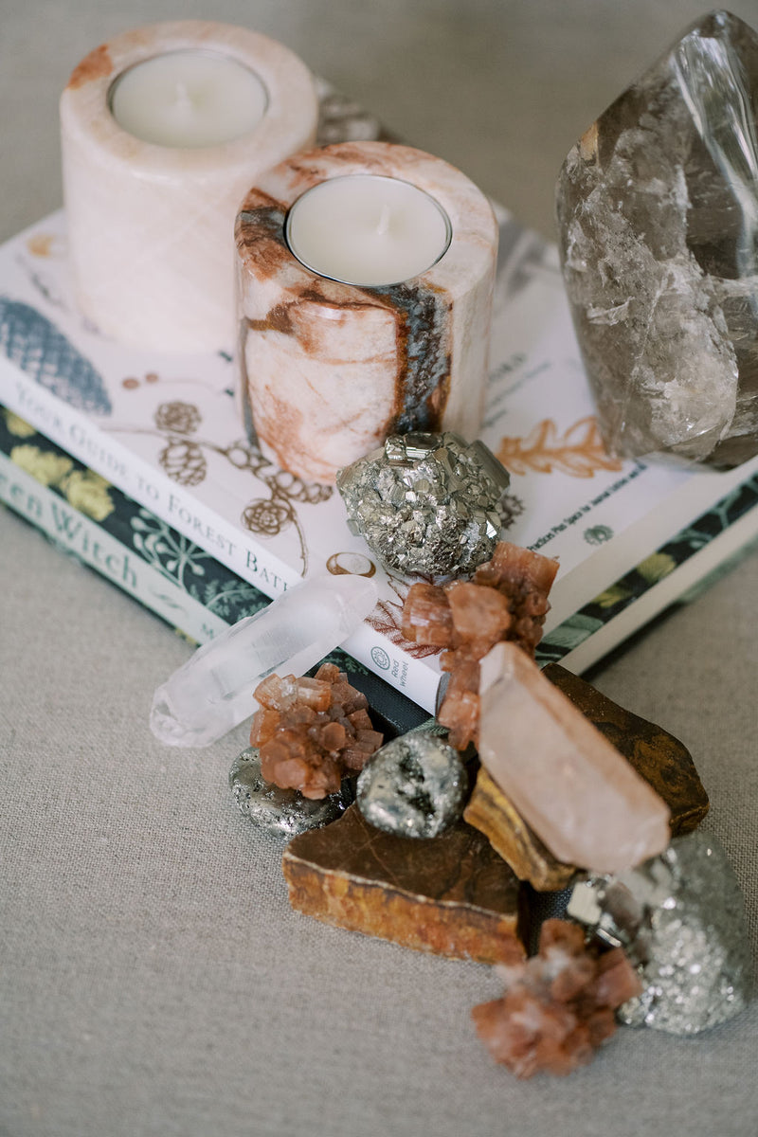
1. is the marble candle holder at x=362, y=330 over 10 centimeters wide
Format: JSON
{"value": false}
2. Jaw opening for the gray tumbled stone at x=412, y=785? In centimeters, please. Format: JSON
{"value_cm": 2.4}
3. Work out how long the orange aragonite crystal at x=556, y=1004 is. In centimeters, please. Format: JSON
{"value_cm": 3.4}
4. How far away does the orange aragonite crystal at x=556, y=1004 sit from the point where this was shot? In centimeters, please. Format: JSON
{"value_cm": 35.9}
